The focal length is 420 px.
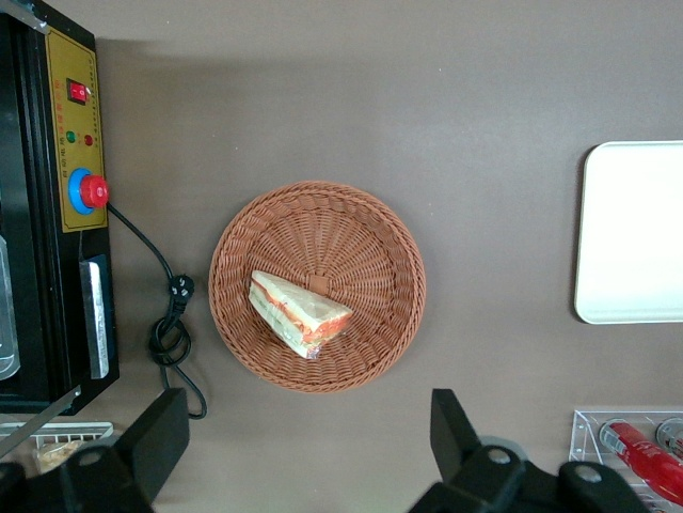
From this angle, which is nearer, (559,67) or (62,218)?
(62,218)

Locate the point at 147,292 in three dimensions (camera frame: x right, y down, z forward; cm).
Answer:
(-29.2, 4.5, 61.3)

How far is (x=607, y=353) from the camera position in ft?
2.086

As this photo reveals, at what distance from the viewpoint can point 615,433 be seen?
63.1 centimetres

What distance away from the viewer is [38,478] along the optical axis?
0.103m

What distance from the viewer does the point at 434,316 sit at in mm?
624

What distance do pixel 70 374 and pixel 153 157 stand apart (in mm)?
302

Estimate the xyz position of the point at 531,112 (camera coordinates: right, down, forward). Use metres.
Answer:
(0.263, -0.209, 0.576)

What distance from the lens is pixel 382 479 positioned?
0.668 meters

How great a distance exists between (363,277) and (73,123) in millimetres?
413

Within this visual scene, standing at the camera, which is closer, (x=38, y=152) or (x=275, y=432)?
(x=38, y=152)

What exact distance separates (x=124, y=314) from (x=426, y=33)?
23.25 inches

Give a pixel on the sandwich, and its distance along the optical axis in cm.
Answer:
(298,314), 50.7 cm

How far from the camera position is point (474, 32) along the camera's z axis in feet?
1.832

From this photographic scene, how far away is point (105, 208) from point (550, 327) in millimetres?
673

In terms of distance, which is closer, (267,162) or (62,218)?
(62,218)

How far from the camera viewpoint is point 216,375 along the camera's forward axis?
0.636 m

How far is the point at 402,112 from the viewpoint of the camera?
0.574 m

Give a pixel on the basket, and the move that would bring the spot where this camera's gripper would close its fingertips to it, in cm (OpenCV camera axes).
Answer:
(368, 230), offset (4.6, -9.7, 42.1)
